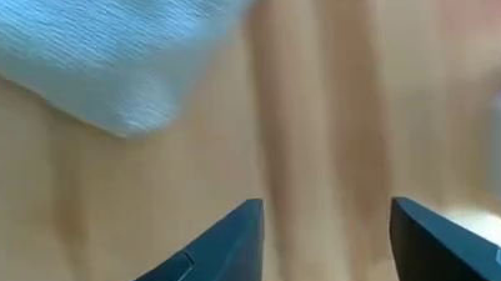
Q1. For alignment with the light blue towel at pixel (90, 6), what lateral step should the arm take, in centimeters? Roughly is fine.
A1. Left by 10 cm.

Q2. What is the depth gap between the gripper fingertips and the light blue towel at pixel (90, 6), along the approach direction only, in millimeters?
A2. 87 mm.

